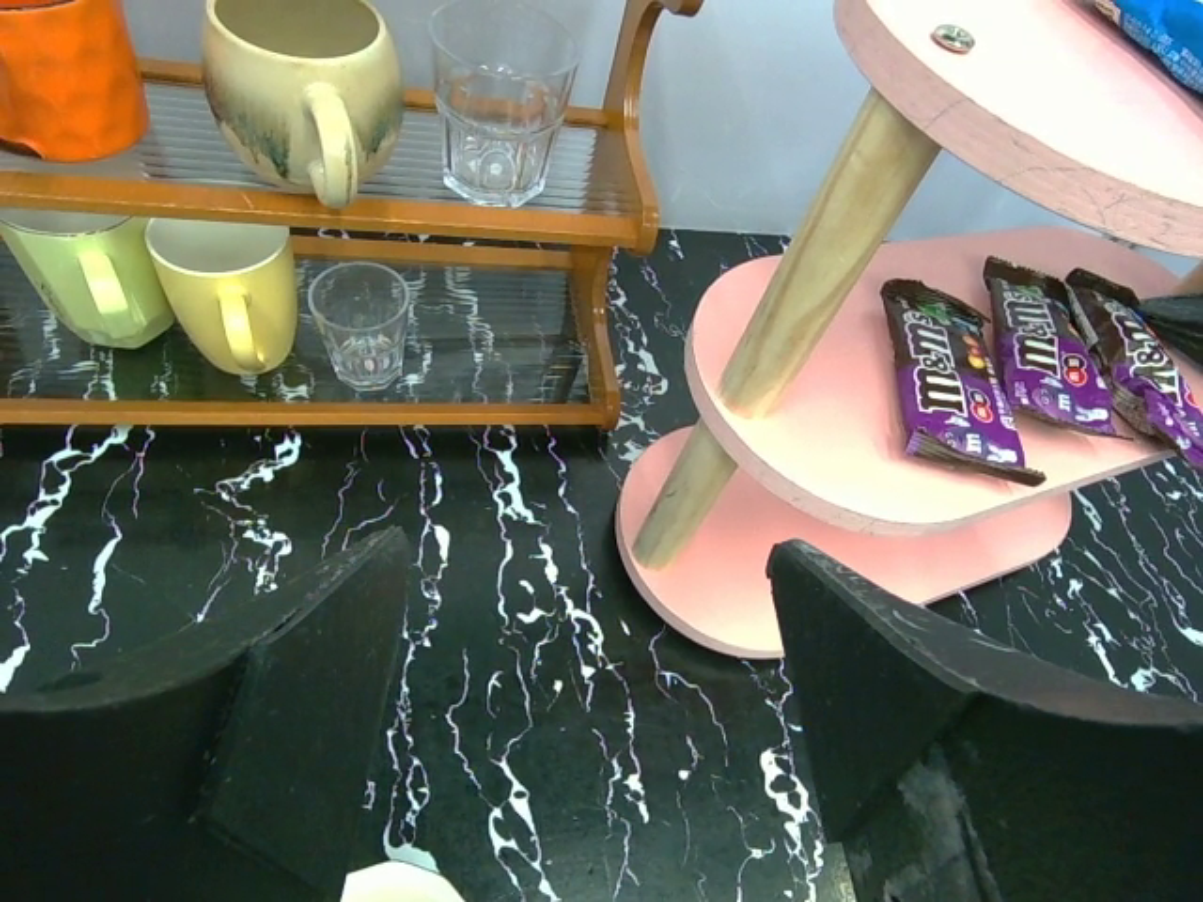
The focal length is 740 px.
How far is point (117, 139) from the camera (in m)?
0.397
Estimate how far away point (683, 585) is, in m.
0.472
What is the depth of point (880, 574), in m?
0.509
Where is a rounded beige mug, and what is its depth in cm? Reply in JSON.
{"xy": [303, 74], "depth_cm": 35.0}
